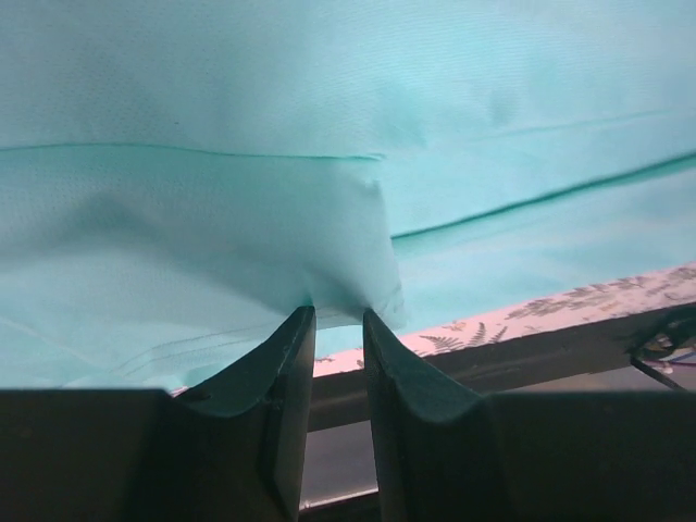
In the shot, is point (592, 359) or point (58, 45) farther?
point (592, 359)

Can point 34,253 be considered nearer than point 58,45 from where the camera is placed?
No

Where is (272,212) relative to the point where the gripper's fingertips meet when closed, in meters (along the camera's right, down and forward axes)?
(-0.023, -0.037, 0.006)

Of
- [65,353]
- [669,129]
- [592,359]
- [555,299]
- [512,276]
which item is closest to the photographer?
[669,129]

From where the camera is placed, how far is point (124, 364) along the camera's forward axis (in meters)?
0.22

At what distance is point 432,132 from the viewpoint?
143mm

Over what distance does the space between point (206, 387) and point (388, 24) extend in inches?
4.01

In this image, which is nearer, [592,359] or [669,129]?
[669,129]

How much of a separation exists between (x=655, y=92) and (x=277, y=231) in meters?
0.15

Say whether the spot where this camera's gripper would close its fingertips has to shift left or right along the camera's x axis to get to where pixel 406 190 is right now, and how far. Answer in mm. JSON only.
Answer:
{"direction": "right", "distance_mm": 27}

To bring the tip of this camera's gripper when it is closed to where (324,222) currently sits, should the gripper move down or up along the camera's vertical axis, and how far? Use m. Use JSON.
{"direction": "up", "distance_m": 0.034}

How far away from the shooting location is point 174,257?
0.548ft

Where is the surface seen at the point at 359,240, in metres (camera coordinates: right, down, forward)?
(0.008, -0.010, 0.169)

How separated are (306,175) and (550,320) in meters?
0.25

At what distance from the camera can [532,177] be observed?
0.18 m

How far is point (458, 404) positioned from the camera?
6.7cm

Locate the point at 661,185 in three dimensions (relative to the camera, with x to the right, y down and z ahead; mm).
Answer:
(153, -38, 200)

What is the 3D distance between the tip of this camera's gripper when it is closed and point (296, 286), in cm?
4.2

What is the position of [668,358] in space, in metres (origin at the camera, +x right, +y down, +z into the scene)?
(0.301, 0.085, 0.386)

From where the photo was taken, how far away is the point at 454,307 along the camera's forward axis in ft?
0.79

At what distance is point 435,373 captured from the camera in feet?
0.29

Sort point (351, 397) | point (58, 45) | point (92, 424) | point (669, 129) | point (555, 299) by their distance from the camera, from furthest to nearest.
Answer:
point (351, 397) → point (555, 299) → point (669, 129) → point (58, 45) → point (92, 424)

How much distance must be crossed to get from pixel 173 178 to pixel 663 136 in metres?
0.20

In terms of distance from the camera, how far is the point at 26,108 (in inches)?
4.42

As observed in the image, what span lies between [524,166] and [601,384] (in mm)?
424

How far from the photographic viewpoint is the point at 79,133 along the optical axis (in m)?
0.12

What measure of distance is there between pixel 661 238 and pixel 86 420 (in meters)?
0.28
